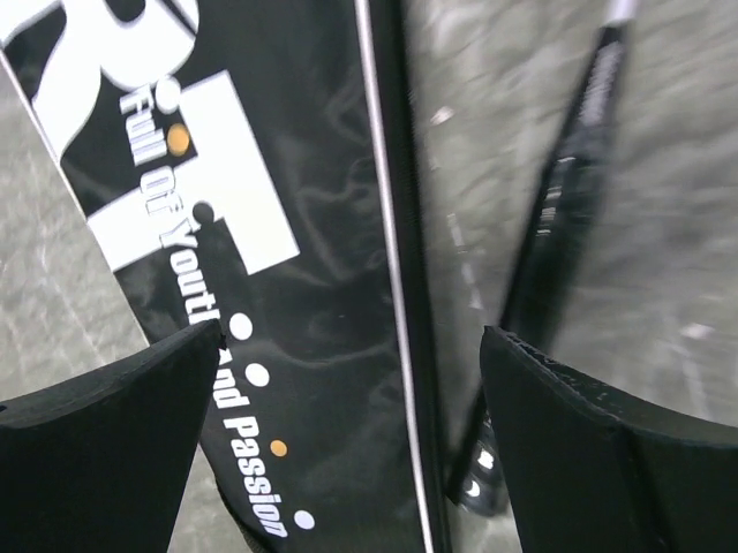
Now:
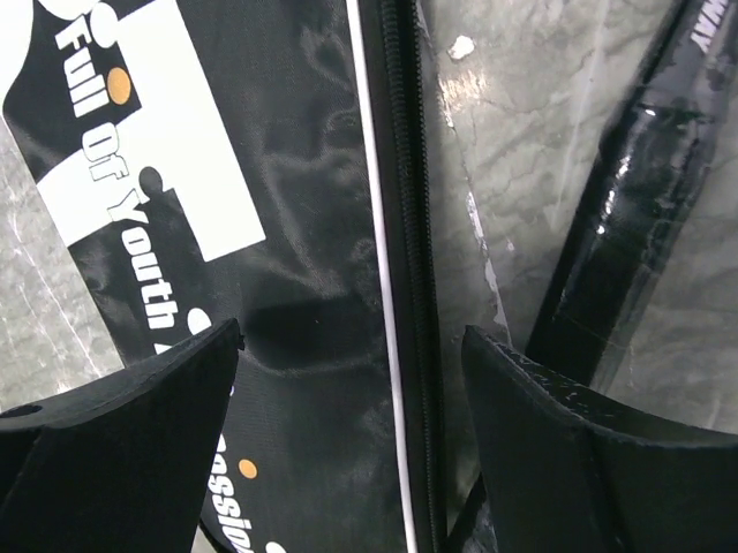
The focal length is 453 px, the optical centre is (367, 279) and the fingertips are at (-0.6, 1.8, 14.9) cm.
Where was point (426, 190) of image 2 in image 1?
[421, 213]
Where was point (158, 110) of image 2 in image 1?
[213, 157]
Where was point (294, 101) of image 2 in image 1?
[325, 151]
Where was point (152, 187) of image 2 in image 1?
[205, 217]
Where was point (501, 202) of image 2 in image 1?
[472, 220]
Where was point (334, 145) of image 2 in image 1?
[357, 182]
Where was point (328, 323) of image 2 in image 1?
[349, 318]
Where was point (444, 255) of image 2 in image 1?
[434, 260]
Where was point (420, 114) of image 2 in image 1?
[415, 160]
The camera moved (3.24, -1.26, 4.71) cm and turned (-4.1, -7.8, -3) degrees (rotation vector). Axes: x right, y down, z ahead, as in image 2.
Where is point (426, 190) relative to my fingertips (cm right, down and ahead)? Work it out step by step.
Match in image 1: (421, 213)
Lens distortion: small
Corrected for the turn = (421, 213) rotated by (4.1, 7.8, 3) degrees = (491, 182)
Shift in x = 491 - 426 = 65 px
Pixels from centre = 491 - 367 = 124 px
Depth = (focal length * move right - pixels from centre * move ahead) / shift = (453 * 3.24 - 124 * 4.71) / 65 = (1467.72 - 584.04) / 65 = 883.68 / 65 = 13.6 cm
Right of the camera = (x - centre x) * depth / focal length = (426 - 367) * 13.6 / 453 = 1.8 cm
Down from the camera = (y - centre y) * depth / focal length = (190 - 279) * 13.6 / 453 = -2.7 cm
Offset = (right, down, depth) - fingertips = (1.8, -2.7, 13.6) - (-0.6, 1.8, 14.9) = (2.4, -4.5, -1.3) cm
Between the fingers? no
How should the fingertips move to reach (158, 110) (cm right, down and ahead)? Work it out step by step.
Match in image 1: (213, 157)
Lens distortion: small
Corrected for the turn = (213, 157) rotated by (4.1, 7.8, 3) degrees = (284, 120)
Shift in x = 284 - 158 = 126 px
Pixels from centre = 284 - 367 = -83 px
Depth = (focal length * move right - pixels from centre * move ahead) / shift = (453 * 3.24 - (-83) * 4.71) / 126 = (1467.72 - (-390.93)) / 126 = 1858.65 / 126 = 14.8 cm
Right of the camera = (x - centre x) * depth / focal length = (158 - 367) * 14.8 / 453 = -6.8 cm
Down from the camera = (y - centre y) * depth / focal length = (110 - 279) * 14.8 / 453 = -5.5 cm
Offset = (right, down, depth) - fingertips = (-6.8, -5.5, 14.8) - (-0.6, 1.8, 14.9) = (-6.2, -7.3, -0.1) cm
Between the fingers? no
